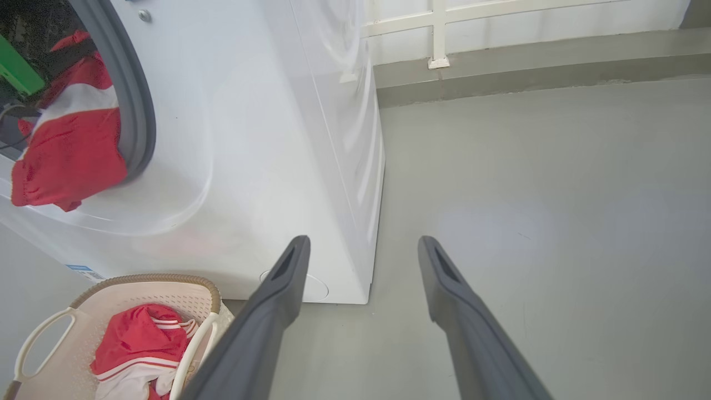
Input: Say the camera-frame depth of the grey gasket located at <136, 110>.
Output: 0.247 metres
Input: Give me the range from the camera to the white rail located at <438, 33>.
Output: 0.852 metres
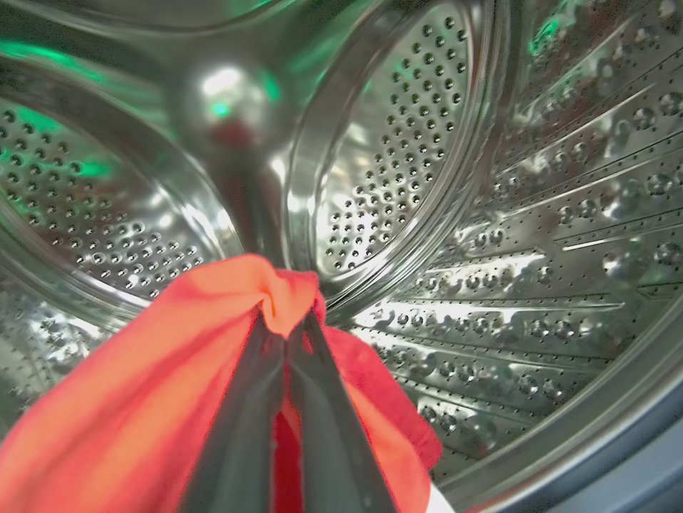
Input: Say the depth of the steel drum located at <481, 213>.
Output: 0.366 metres
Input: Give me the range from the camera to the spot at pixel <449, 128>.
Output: 0.365 metres
